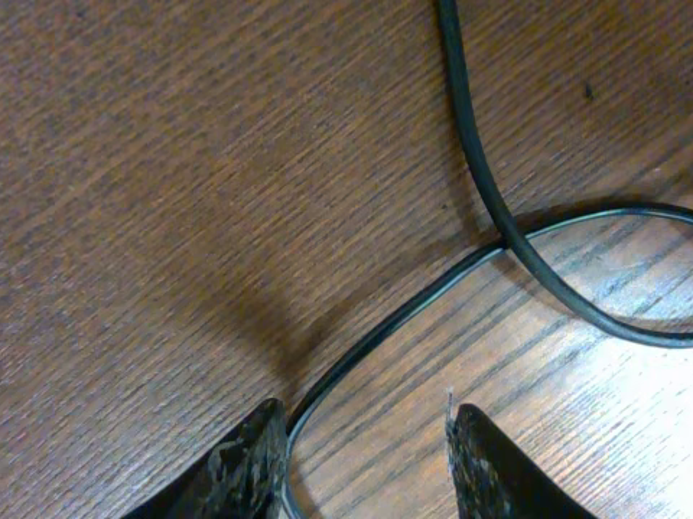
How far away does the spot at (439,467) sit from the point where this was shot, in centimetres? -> 11.7
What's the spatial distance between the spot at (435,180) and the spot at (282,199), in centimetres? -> 3.4
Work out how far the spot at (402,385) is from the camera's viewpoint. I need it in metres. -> 0.112
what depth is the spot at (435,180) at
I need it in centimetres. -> 10.5
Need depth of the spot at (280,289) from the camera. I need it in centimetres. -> 10.5
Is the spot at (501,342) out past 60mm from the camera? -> yep
